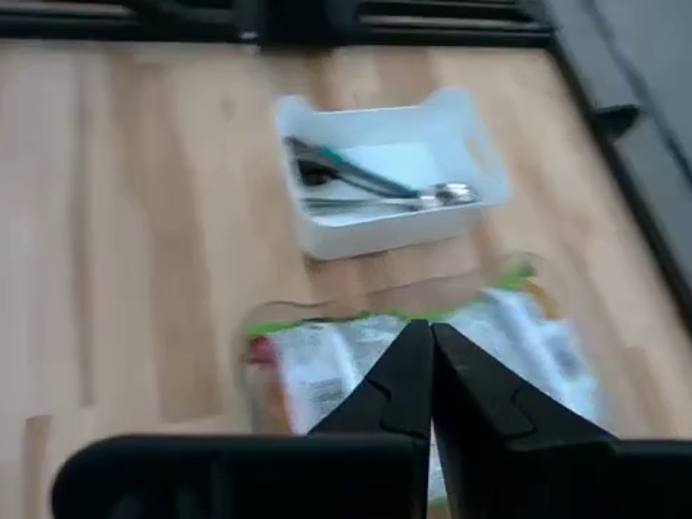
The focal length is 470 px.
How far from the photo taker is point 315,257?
0.445m

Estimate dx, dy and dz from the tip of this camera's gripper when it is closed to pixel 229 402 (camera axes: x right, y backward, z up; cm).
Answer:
(-11.2, -27.6, -9.6)

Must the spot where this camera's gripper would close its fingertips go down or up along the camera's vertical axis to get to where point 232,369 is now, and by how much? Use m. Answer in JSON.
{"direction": "down", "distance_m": 0.072}

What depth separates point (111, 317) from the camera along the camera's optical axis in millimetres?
398

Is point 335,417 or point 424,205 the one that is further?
point 424,205

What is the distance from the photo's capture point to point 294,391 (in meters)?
0.270

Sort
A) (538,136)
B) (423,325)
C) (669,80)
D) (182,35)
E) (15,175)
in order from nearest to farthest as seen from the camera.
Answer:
(423,325), (15,175), (182,35), (538,136), (669,80)

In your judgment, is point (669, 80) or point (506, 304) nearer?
point (506, 304)

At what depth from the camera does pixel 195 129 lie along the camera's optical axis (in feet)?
1.618

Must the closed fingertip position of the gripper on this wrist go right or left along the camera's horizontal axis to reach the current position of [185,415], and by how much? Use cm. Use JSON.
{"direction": "left", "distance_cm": 14.4}

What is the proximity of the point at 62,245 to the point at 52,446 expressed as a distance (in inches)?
6.38

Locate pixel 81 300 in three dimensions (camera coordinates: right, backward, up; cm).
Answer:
(-21.4, -40.0, -3.4)

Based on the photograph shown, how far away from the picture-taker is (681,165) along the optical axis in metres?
2.018

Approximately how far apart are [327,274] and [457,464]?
372 millimetres

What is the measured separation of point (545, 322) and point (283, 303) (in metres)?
0.225

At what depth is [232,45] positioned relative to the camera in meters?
0.552

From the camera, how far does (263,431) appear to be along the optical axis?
374mm

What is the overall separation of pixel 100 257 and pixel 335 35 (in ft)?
1.190

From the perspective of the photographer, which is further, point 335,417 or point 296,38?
point 296,38

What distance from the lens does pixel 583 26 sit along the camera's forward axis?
2.361m

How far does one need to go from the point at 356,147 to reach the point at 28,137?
1.012ft

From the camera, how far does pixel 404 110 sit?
48.2cm

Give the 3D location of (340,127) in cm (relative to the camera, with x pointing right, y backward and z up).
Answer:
(-0.4, -47.4, 13.2)

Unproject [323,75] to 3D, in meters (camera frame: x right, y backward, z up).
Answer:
(-0.025, -0.557, 0.217)

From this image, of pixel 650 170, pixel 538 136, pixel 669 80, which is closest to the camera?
pixel 538 136

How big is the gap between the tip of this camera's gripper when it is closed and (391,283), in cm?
34.7

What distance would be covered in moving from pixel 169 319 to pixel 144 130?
0.200 meters
